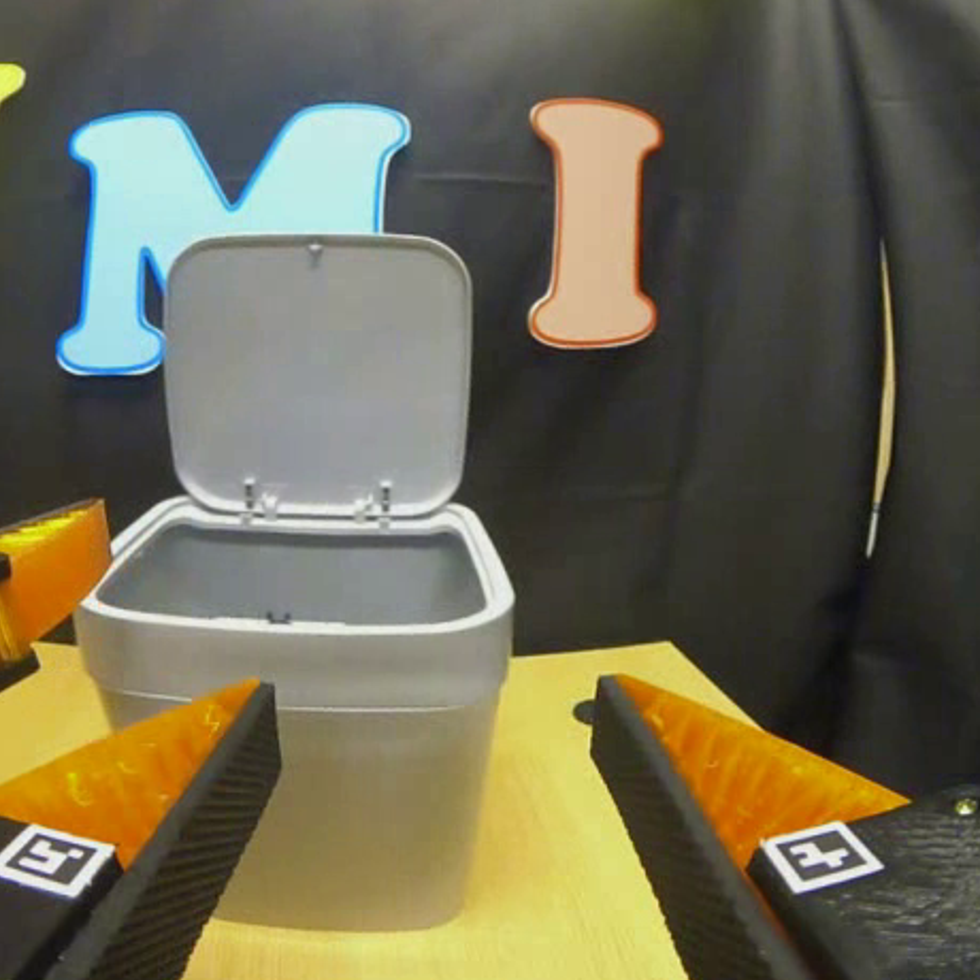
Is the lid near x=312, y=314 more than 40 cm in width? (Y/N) N
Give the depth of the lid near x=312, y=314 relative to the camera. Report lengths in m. 0.391
